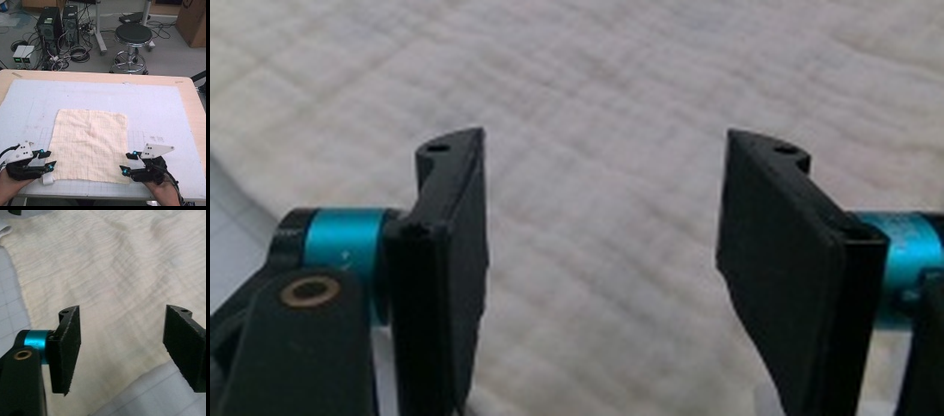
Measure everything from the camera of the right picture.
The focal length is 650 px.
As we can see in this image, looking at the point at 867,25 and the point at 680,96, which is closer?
the point at 680,96

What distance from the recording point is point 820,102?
0.586 ft

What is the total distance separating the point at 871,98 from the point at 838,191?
1.48 inches

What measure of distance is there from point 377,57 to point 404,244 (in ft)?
0.370

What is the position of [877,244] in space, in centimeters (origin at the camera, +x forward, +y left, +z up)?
(7.4, -3.3, -0.4)

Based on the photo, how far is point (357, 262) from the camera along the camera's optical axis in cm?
7.6

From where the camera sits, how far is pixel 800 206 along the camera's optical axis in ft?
0.269

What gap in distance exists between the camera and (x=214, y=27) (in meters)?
0.168

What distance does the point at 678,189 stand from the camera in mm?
157

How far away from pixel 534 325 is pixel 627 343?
19mm

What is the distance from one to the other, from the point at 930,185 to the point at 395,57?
0.142m

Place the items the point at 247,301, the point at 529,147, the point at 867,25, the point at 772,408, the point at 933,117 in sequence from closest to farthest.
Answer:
the point at 247,301, the point at 772,408, the point at 529,147, the point at 933,117, the point at 867,25

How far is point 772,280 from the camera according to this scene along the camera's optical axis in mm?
89

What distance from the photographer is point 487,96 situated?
0.545ft

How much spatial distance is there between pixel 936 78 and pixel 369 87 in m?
0.161

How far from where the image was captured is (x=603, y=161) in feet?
0.520

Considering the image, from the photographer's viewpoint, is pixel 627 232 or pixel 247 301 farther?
pixel 627 232

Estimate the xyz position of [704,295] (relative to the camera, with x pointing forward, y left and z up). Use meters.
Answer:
(0.142, -0.027, -0.018)

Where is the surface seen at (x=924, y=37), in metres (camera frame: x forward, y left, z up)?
(0.201, -0.108, 0.053)

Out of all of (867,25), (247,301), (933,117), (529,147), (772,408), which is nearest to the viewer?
(247,301)

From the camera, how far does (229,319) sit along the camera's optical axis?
0.219ft

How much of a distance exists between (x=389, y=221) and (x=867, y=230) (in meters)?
0.056

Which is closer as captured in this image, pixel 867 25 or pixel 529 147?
pixel 529 147
